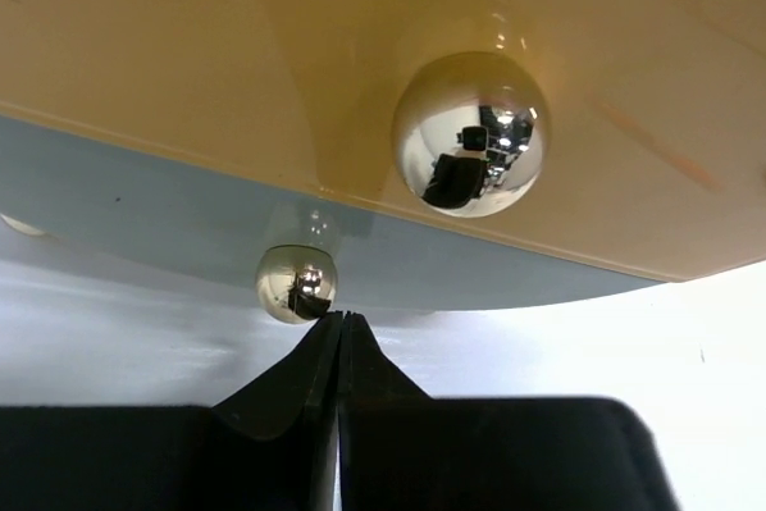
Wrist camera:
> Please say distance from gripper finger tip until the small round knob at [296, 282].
2.4 cm
